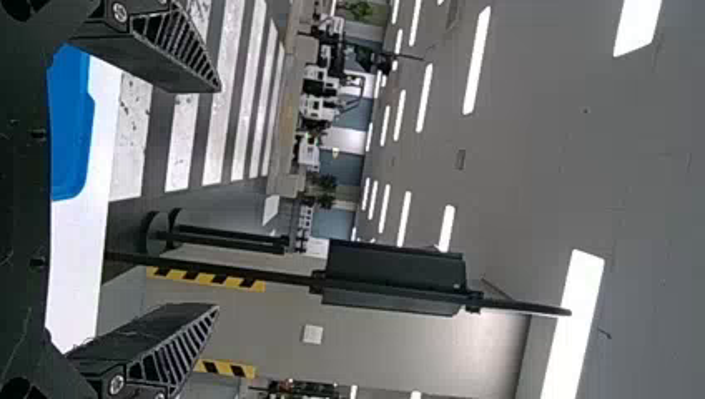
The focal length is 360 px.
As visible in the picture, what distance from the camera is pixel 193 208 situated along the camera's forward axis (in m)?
2.968

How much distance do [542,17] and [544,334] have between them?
2449 mm

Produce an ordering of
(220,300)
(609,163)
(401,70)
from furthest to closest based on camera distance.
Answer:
1. (401,70)
2. (220,300)
3. (609,163)

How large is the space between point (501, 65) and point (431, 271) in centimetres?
262.7

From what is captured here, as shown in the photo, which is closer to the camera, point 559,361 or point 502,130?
point 559,361

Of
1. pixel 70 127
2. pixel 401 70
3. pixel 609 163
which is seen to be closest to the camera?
pixel 70 127

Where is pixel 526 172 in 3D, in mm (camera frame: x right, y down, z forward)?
(1360, -201, 2822)

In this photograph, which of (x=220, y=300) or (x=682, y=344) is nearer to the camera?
(x=682, y=344)

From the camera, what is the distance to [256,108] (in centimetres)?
454.5

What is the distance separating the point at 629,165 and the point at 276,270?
2.167m

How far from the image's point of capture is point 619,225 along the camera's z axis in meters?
1.876

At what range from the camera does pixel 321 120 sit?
26.206 feet

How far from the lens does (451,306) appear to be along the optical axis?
1756 mm

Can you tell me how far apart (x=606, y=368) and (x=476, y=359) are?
837 mm

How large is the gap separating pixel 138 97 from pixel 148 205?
661 mm

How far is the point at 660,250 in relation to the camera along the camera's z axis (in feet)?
5.356

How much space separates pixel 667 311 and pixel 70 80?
2.141 m

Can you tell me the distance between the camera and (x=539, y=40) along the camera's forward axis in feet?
9.457

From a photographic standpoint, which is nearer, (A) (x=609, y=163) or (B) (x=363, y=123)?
(A) (x=609, y=163)

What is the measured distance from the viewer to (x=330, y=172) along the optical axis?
29.487ft

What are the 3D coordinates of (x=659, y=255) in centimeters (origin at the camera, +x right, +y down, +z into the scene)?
(140.3, 26.5, 163.5)

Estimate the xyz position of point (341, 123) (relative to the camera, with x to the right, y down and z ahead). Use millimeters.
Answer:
(-287, -1817, 8869)

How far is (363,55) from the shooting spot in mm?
6978
